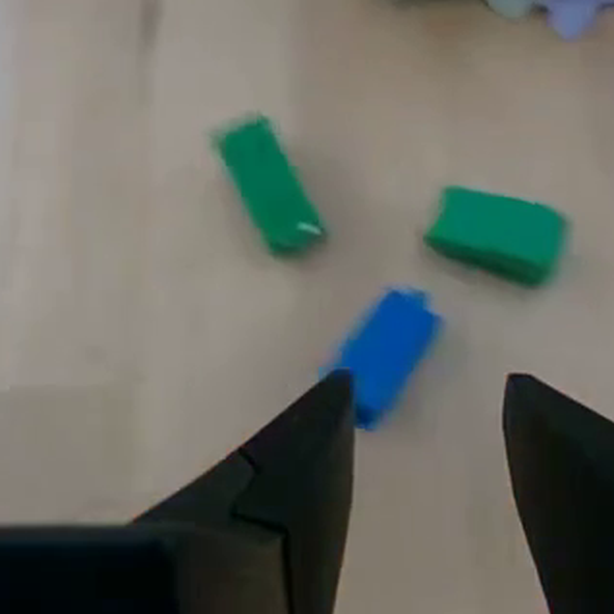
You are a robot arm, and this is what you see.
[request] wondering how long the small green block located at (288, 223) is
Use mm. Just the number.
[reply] 39
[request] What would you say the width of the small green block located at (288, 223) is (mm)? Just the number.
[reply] 16
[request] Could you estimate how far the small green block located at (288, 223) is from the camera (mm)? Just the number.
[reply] 178
